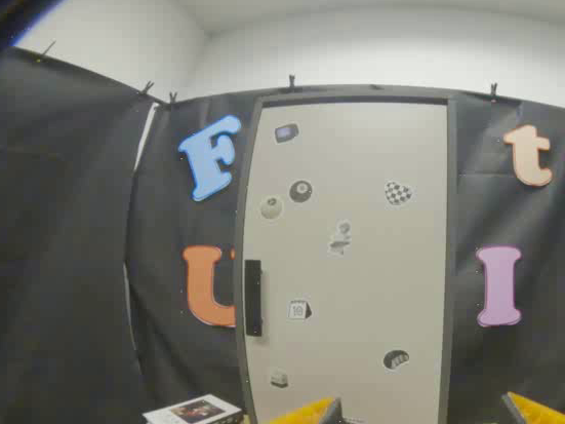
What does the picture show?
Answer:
A pale door with a dark handle and several small grey stickers stands between black sheets bearing colourful letters, with yellow-orange gripper tips at the bottom edge.
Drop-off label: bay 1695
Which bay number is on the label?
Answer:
Bay 1695
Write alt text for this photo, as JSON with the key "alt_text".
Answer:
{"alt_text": "A pale door with small grey stickers and a black handle, flanked by black sheeting with colourful letters"}
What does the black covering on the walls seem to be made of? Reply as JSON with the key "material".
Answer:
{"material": "plastic sheeting or fabric"}
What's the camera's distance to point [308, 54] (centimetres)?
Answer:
roughly 150.8 centimetres
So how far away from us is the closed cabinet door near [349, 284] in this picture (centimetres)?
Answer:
roughly 51.2 centimetres
